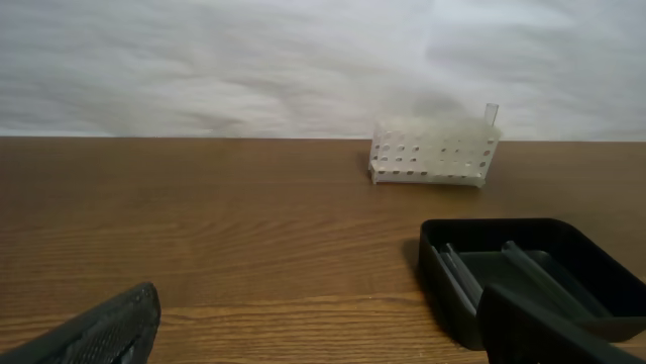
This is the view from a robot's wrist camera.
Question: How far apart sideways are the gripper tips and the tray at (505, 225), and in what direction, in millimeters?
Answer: Close to 207 mm right.

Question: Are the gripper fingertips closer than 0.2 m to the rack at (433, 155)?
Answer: Nope.

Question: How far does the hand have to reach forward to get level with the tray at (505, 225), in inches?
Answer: I'd say 9.6 in.

